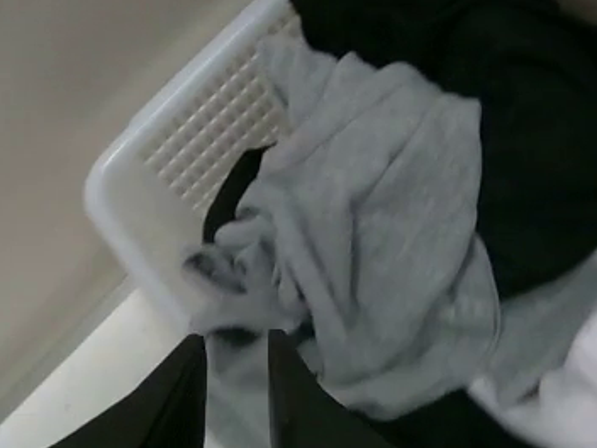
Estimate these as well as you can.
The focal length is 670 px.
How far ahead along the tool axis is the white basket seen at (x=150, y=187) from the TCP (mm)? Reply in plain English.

The along-axis distance from the fingertips to the white basket seen at (x=150, y=187) works out to 256 mm.

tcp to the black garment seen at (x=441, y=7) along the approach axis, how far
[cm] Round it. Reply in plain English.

The along-axis distance from the fingertips to the black garment seen at (x=441, y=7) works out to 24 cm.

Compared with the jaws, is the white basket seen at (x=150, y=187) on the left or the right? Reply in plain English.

Relative to the gripper, the white basket seen at (x=150, y=187) is on the left.

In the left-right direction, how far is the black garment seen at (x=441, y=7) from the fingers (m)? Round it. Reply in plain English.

The horizontal offset in the image from the tool tip to the black garment seen at (x=441, y=7) is 0.10 m right.

